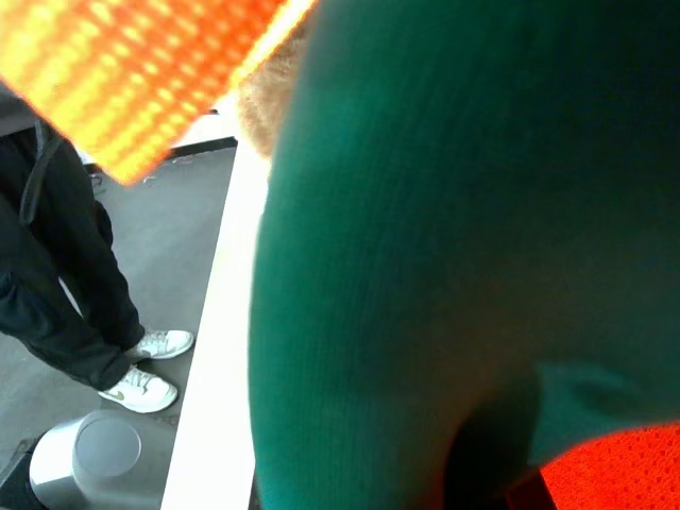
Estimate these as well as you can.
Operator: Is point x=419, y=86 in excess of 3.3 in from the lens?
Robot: Nope
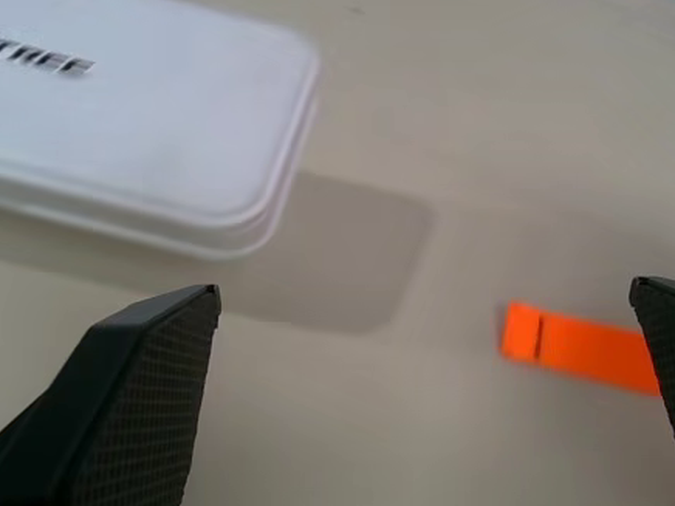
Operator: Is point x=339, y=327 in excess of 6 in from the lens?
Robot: Yep
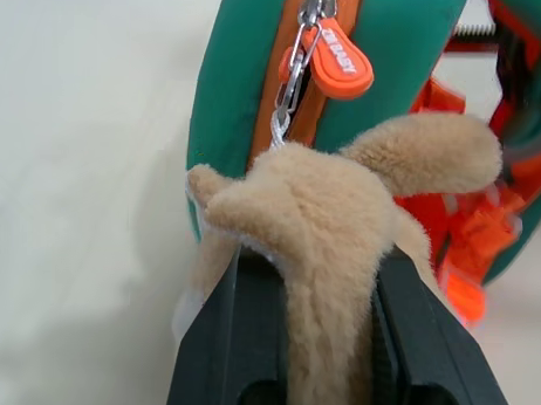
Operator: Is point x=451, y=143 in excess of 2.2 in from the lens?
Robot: Yep
